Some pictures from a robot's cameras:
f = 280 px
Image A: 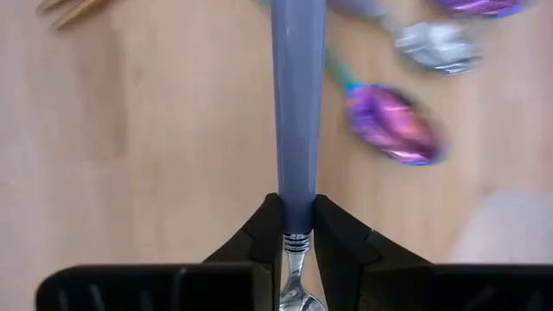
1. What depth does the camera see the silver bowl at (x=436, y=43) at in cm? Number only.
21.3
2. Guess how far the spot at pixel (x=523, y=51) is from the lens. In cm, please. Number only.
23.4
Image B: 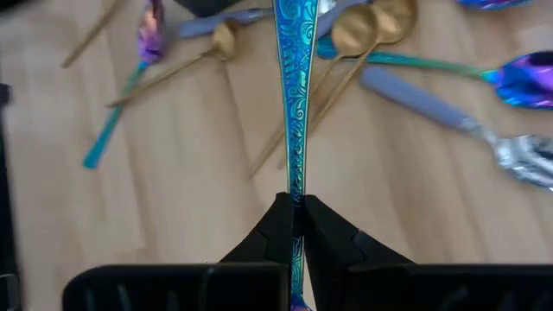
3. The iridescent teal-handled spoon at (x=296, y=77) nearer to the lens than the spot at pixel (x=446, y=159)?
yes
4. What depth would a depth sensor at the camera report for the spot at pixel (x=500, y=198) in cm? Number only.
20.6
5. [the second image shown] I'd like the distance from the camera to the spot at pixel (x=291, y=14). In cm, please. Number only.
9.0
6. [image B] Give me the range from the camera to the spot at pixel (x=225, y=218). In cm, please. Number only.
27.1
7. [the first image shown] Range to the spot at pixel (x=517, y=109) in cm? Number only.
23.8
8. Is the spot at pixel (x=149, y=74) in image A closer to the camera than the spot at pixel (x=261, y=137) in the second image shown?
yes
